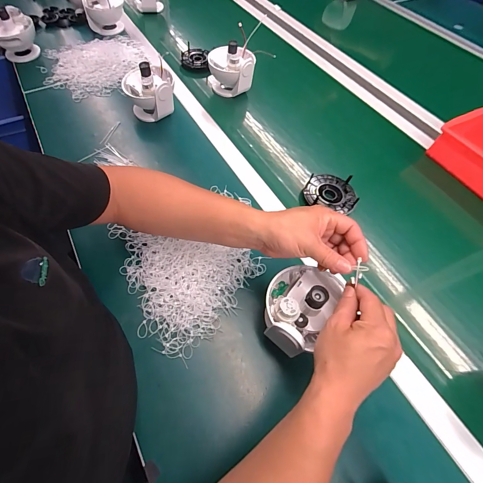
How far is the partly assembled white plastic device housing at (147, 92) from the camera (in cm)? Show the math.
Edges: (146, 61), (146, 122)
True size ≈ 14.3 cm
Apparent size = 122 - 61 = 61 px
Focal length ≈ 290 px
Depth = focal length · true size / apparent size = 290 · 14.3 / 61 = 68.0 cm
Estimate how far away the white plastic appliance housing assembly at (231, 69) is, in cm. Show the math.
Edges: (232, 40), (232, 97)
True size ≈ 15.0 cm
Apparent size = 97 - 40 = 57 px
Depth = focal length · true size / apparent size = 290 · 15.0 / 57 = 76.3 cm
